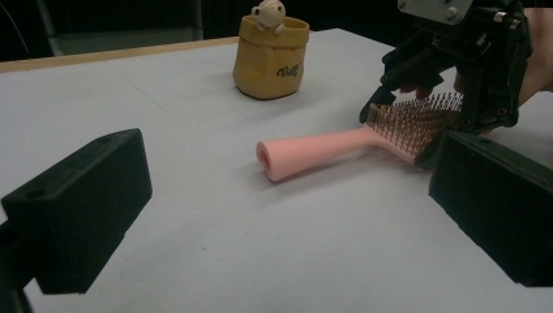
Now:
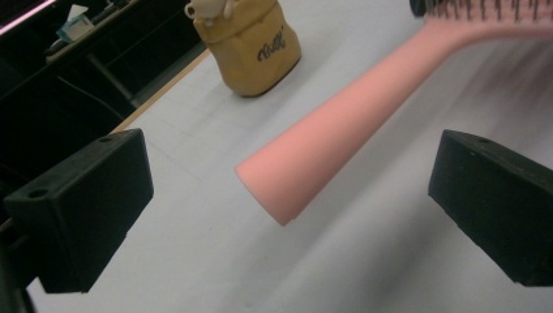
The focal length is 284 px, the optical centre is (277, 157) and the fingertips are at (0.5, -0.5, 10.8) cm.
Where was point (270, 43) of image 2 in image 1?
[289, 68]
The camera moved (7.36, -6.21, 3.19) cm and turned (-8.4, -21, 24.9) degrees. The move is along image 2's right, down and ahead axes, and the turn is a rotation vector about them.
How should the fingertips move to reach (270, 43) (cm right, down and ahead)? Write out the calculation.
In image 1: (289, 68)
Lens distortion: small
With the camera's turn undone = (289, 68) rotated by (8.4, 21, -24.9) degrees = (345, -7)
Disparity in x = 345 − 270 = 75 px
Pixels from centre = 345 − 277 = 68 px
Depth = (focal length × move right − pixels from centre × move ahead) ÷ disparity = (284 × 7.36 − 68 × 3.19) ÷ 75 = (2090.24 − 216.92) ÷ 75 = 1873.32 ÷ 75 = 25.0 cm
Right of the camera = (x − centre x) × depth ÷ focal length = (270 − 277) × 25.0 ÷ 284 = -0.6 cm
Down from the camera = (y − centre y) × depth ÷ focal length = (43 − 157) × 25.0 ÷ 284 = -10.0 cm
Offset = (right, down, depth) − fingertips = (-0.6, -10.0, 25.0) − (0.5, -0.5, 10.8) = (-1.1, -9.5, 14.2) cm
If I closed now, would that point be between the fingertips? no
